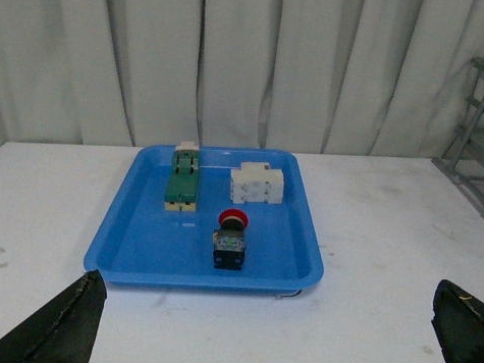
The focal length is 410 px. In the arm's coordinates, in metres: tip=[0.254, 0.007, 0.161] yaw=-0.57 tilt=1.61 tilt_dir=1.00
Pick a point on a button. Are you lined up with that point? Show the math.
Button: at (230, 237)
Going straight down, the gripper lands: below the picture
Error right in the picture ~ 0.004 m
Error up in the picture ~ 0.316 m
Picture right, in the arm's axes = (cos(yaw), sin(yaw)) = (cos(-0.57), sin(-0.57)) = (0.842, -0.540)
Picture up, in the arm's axes = (-sin(yaw), cos(yaw)) = (0.540, 0.842)
Move = error right * picture right + error up * picture up = 0.004 * (0.842, -0.540) + 0.316 * (0.540, 0.842) = (0.174, 0.264) m
Goal = tip + move = (0.254, 0.007) + (0.174, 0.264) = (0.428, 0.271) m
Distance to move = sqrt(0.174**2 + 0.264**2) = 0.316 m
Lined up (within 0.02 m)? 0.316 >= 0.02, so no
